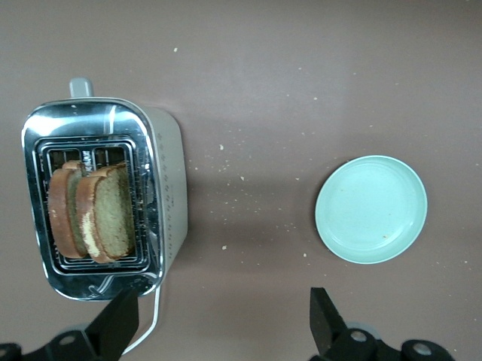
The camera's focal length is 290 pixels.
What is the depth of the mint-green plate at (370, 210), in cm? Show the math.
Actual size ≈ 19.7 cm
Edges: (315, 209), (426, 209)
Size in the image = 426 − 315 = 111 px
Distance from the camera = focal length × actual size ÷ size in the image = 290 × 19.7 ÷ 111 = 51.5 cm
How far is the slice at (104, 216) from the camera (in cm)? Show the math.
Actual size ≈ 10.2 cm
Edges: (99, 169), (110, 261)
Size in the image = √((110 − 99)² + (261 − 169)²) = 93 px
Distance from the camera = focal length × actual size ÷ size in the image = 290 × 10.2 ÷ 93 = 31.8 cm
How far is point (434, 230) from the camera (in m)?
0.54
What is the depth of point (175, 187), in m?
0.41
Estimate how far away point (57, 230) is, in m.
0.30
